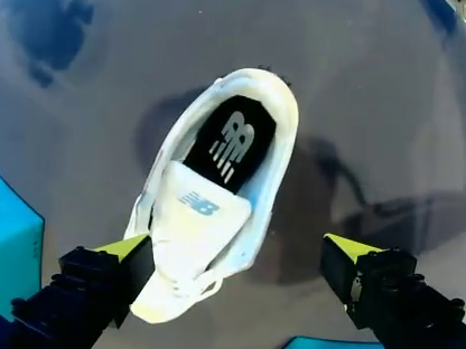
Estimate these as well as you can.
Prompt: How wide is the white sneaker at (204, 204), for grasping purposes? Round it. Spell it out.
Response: nine centimetres

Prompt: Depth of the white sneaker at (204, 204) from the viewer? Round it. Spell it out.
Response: fifteen centimetres

